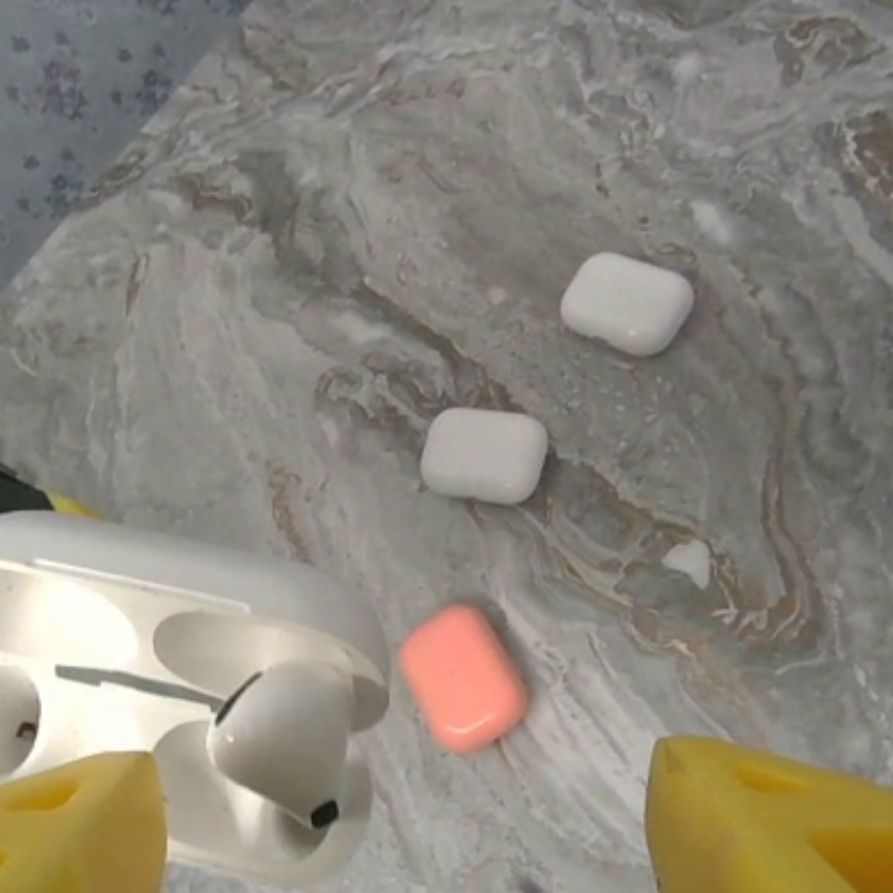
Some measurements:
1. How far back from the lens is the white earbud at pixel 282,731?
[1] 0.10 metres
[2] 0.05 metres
1
